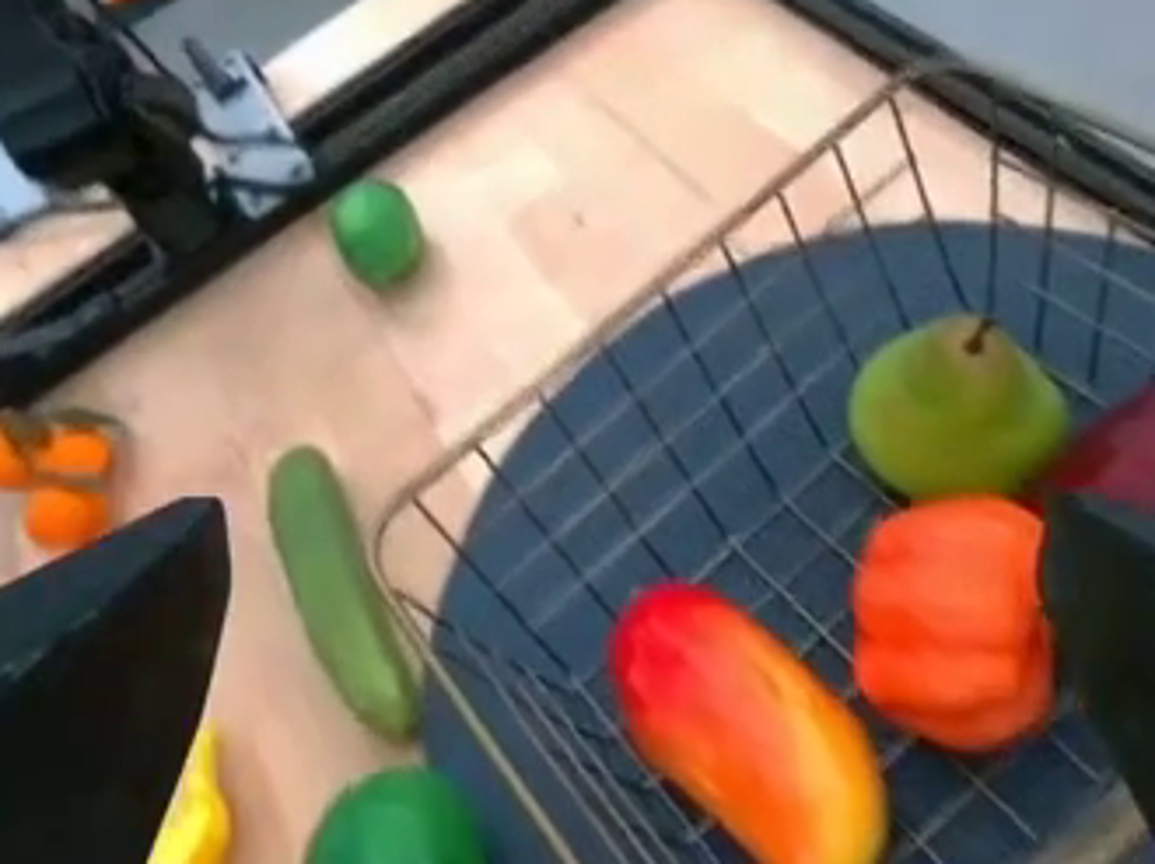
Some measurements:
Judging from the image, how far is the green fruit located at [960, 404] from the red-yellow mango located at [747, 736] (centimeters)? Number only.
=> 13.3
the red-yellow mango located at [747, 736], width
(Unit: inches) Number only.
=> 2.2
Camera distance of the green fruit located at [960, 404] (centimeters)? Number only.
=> 38.7
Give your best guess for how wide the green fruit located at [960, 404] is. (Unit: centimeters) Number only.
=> 6.9
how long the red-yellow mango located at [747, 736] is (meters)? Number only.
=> 0.115
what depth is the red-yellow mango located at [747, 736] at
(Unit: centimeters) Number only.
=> 36.2
